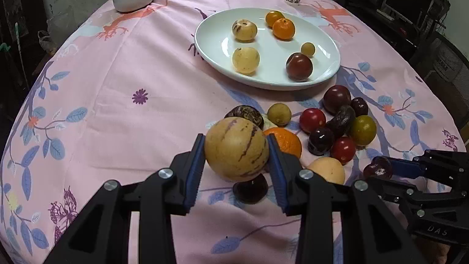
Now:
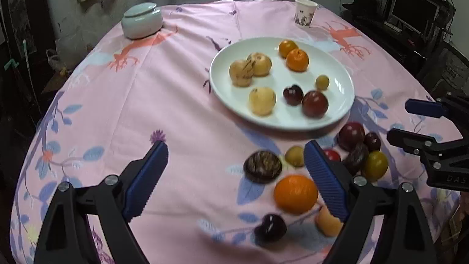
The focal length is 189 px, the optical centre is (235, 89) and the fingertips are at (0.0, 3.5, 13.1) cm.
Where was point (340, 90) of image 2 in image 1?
[325, 55]
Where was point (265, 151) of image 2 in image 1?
[245, 107]
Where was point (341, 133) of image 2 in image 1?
[326, 95]
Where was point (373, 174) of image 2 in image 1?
[361, 137]
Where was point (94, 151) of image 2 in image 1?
[78, 112]
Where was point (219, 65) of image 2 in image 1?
[205, 29]
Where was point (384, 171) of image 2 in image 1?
[372, 136]
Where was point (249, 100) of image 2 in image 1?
[232, 60]
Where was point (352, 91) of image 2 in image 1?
[338, 58]
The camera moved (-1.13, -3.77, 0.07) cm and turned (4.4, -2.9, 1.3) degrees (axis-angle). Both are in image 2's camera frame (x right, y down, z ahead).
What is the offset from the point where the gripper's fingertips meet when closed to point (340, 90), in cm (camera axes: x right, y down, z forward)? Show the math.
Match in image 1: (325, 55)
Lens distortion: too large to triangulate
Estimated depth ≈ 30.4 cm
Right of the camera ≈ 19.0 cm
Down from the camera ≈ 0.1 cm
Offset = (right, down, depth) − fingertips = (19.0, 0.1, 30.4) − (0.0, 3.5, 13.1) = (19.0, -3.4, 17.3) cm
Between the fingers? no
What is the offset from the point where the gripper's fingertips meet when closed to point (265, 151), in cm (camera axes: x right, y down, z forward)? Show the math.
Match in image 1: (245, 107)
Lens distortion: too large to triangulate
Estimated depth ≈ 21.1 cm
Right of the camera ≈ 3.5 cm
Down from the camera ≈ 7.2 cm
Offset = (right, down, depth) − fingertips = (3.5, 7.2, 21.1) − (0.0, 3.5, 13.1) = (3.5, 3.7, 8.0) cm
Between the fingers? no
